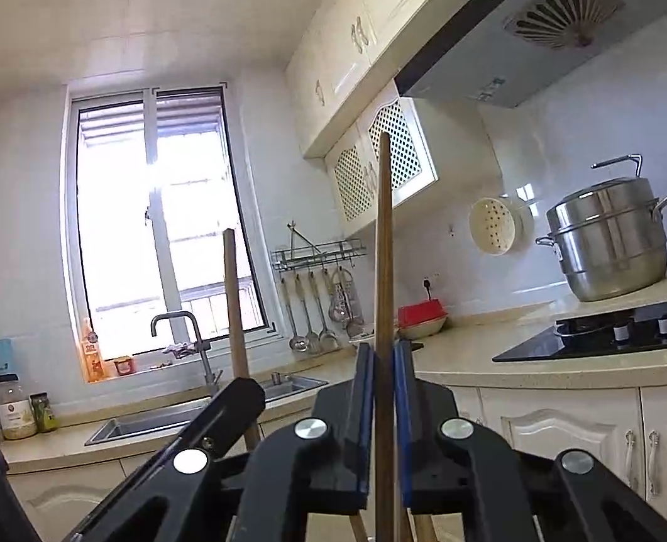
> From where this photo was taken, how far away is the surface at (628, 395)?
approximately 48.9 centimetres
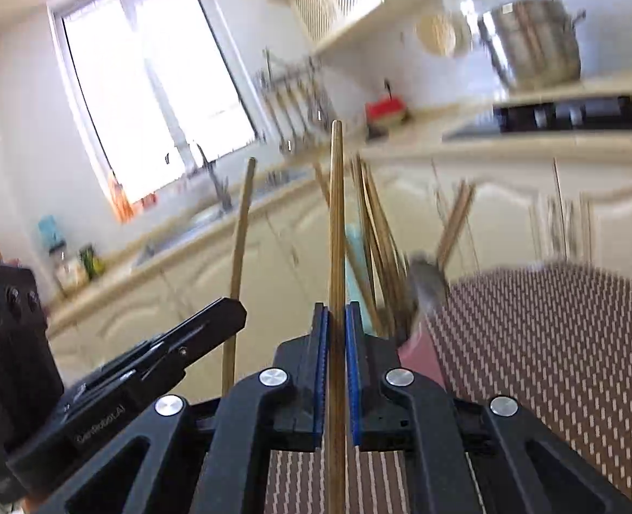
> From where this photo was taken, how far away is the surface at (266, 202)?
approximately 125.4 centimetres
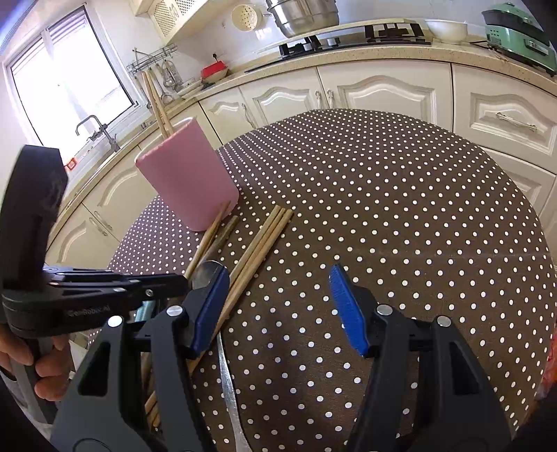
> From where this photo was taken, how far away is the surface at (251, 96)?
approximately 88.1 centimetres
